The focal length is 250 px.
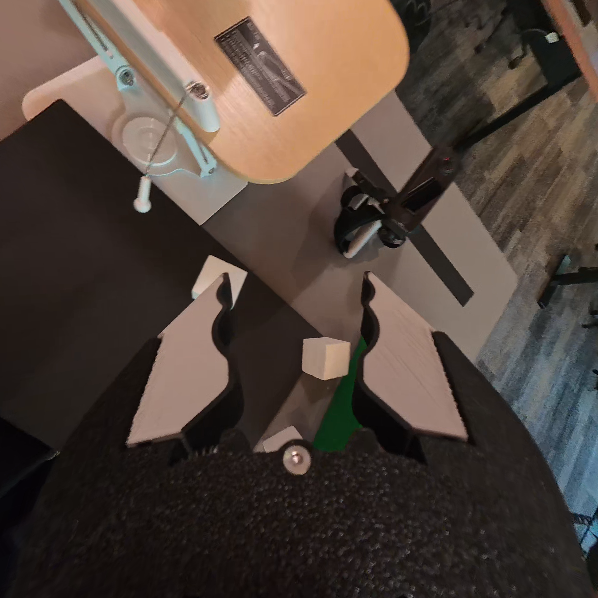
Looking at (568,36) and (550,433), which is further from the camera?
(550,433)

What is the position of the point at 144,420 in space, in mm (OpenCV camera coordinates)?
(-38, 30, 62)

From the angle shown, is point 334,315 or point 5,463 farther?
point 334,315

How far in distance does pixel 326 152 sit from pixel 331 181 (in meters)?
0.051

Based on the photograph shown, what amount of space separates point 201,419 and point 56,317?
322 mm

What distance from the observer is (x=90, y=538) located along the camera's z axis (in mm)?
44

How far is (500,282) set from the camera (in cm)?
57.6

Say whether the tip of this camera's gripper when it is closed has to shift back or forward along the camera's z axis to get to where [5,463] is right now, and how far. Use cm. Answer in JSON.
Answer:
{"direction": "forward", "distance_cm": 8.9}

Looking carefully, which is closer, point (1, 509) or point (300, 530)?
point (300, 530)

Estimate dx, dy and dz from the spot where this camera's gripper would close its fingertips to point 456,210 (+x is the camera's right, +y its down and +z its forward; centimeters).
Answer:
(33.8, -17.7, 38.6)

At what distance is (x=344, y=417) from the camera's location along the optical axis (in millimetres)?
349

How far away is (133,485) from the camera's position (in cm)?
5.1

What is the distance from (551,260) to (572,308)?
461mm

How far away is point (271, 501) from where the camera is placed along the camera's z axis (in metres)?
0.045

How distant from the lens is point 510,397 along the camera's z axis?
1.738 m

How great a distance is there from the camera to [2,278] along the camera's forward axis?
0.262m

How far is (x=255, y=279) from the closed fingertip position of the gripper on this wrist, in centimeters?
22.3

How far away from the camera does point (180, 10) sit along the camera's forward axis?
0.186 metres

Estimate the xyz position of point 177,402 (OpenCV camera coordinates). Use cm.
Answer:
(-3.2, 2.8, 6.7)

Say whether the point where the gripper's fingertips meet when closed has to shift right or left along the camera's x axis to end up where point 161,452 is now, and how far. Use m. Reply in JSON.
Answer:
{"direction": "left", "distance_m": 0.030}

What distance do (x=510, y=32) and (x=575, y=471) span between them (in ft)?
11.460

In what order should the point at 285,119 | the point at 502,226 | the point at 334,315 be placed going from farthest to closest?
the point at 502,226 > the point at 334,315 > the point at 285,119

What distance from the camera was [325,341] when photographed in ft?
1.159

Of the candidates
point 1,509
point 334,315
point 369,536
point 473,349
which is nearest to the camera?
point 369,536

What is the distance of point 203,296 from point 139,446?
6.4 cm

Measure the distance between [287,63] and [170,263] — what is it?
24.6 cm

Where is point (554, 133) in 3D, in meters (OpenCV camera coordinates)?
(2.179, -1.416, 2.142)
